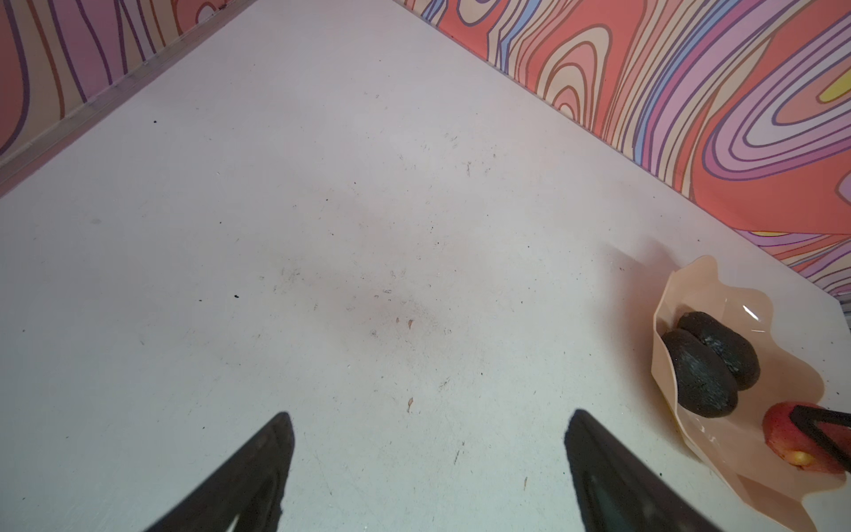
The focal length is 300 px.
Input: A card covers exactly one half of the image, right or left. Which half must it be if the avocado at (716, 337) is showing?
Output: left
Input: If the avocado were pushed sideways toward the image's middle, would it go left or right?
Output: left
